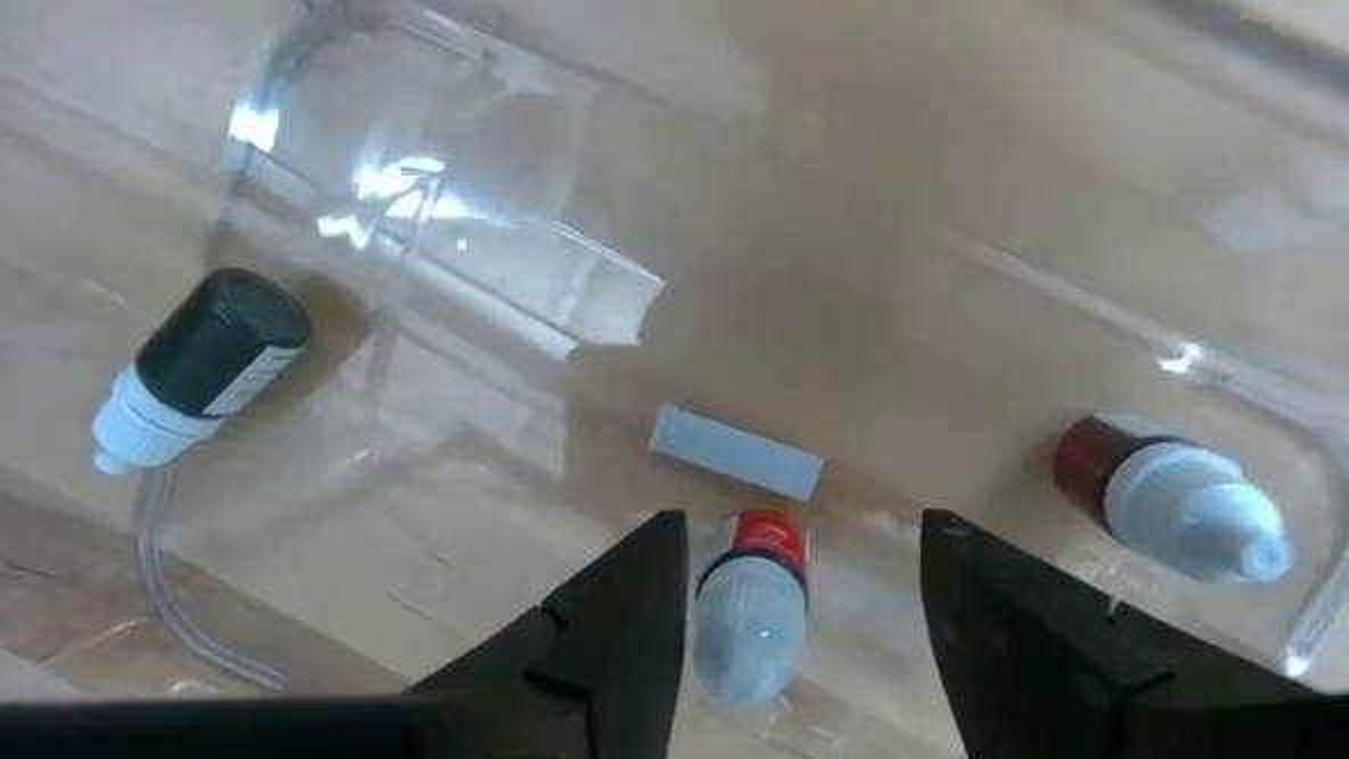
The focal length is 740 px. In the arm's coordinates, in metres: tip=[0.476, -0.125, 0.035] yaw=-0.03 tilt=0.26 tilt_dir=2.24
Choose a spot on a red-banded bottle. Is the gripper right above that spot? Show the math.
Red-banded bottle: at (753, 548)
Spot straight below the gripper: (826, 480)
Offset right in the picture ~ -0.010 m
Offset up in the picture ~ -0.004 m
Picture right, in the arm's axes = (cos(yaw), sin(yaw)) = (cos(-0.03), sin(-0.03)) = (1.000, -0.030)
Picture up, in the arm's axes = (-sin(yaw), cos(yaw)) = (0.030, 1.000)
Move = offset right * picture right + offset up * picture up = -0.010 * (1.000, -0.030) + (-0.004) * (0.030, 1.000) = (-0.010, -0.004) m
Target = tip + move = (0.476, -0.125) + (-0.010, -0.004) = (0.466, -0.129) m
Length of the move = sqrt((-0.010)**2 + (-0.004)**2) = 0.011 m
Lined up (within 0.02 m)? 0.011 < 0.02, so yes
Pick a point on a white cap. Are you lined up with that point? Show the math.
White cap: at (750, 598)
Spot straight below the gripper: (826, 480)
Offset right in the picture ~ -0.009 m
Offset up in the picture ~ -0.008 m
Picture right, in the arm's axes = (cos(yaw), sin(yaw)) = (cos(-0.03), sin(-0.03)) = (1.000, -0.030)
Picture up, in the arm's axes = (-sin(yaw), cos(yaw)) = (0.030, 1.000)
Move = offset right * picture right + offset up * picture up = -0.009 * (1.000, -0.030) + (-0.008) * (0.030, 1.000) = (-0.009, -0.008) m
Target = tip + move = (0.476, -0.125) + (-0.009, -0.008) = (0.467, -0.133) m
Length of the move = sqrt((-0.009)**2 + (-0.008)**2) = 0.012 m
Lined up (within 0.02 m)? 0.012 < 0.02, so yes
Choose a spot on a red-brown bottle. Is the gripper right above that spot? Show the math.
Red-brown bottle: at (1163, 488)
Spot straight below the gripper: (826, 480)
Offset right in the picture ~ 0.048 m
Offset up in the picture ~ 0.009 m
Picture right, in the arm's axes = (cos(yaw), sin(yaw)) = (cos(-0.03), sin(-0.03)) = (1.000, -0.030)
Picture up, in the arm's axes = (-sin(yaw), cos(yaw)) = (0.030, 1.000)
Move = offset right * picture right + offset up * picture up = 0.048 * (1.000, -0.030) + 0.009 * (0.030, 1.000) = (0.048, 0.008) m
Target = tip + move = (0.476, -0.125) + (0.048, 0.008) = (0.524, -0.117) m
Length of the move = sqrt(0.048**2 + 0.008**2) = 0.049 m
Lined up (within 0.02 m)? 0.049 >= 0.02, so no
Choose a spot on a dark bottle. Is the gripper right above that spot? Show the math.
Dark bottle: at (194, 368)
Spot straight below the gripper: (826, 480)
Offset right in the picture ~ -0.113 m
Offset up in the picture ~ 0.023 m
Picture right, in the arm's axes = (cos(yaw), sin(yaw)) = (cos(-0.03), sin(-0.03)) = (1.000, -0.030)
Picture up, in the arm's axes = (-sin(yaw), cos(yaw)) = (0.030, 1.000)
Move = offset right * picture right + offset up * picture up = -0.113 * (1.000, -0.030) + 0.023 * (0.030, 1.000) = (-0.112, 0.026) m
Target = tip + move = (0.476, -0.125) + (-0.112, 0.026) = (0.364, -0.099) m
Length of the move = sqrt((-0.112)**2 + 0.026**2) = 0.115 m
Lined up (within 0.02 m)? 0.115 >= 0.02, so no
